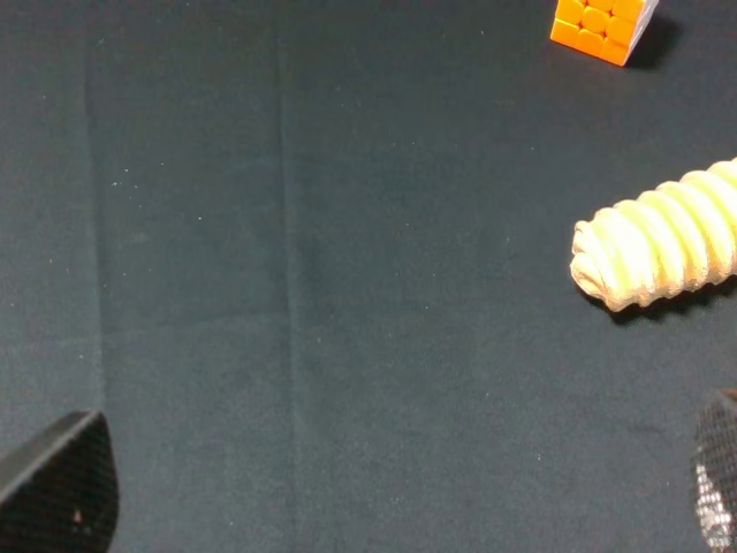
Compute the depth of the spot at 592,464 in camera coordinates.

about 35.4 centimeters

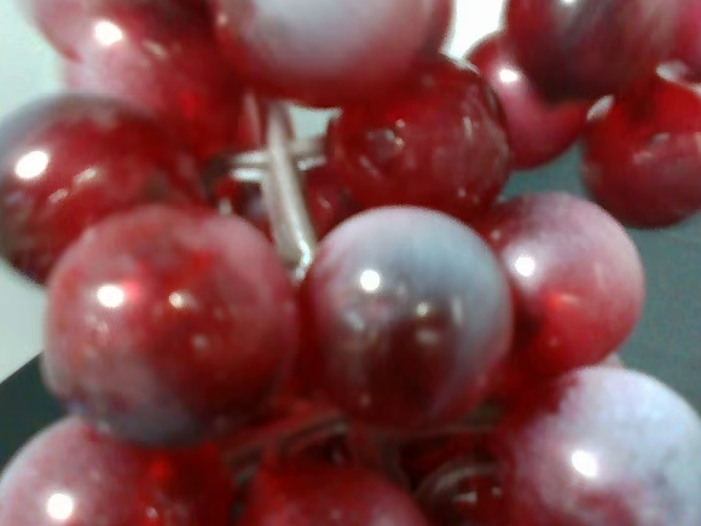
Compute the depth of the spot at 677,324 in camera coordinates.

about 45.9 centimeters

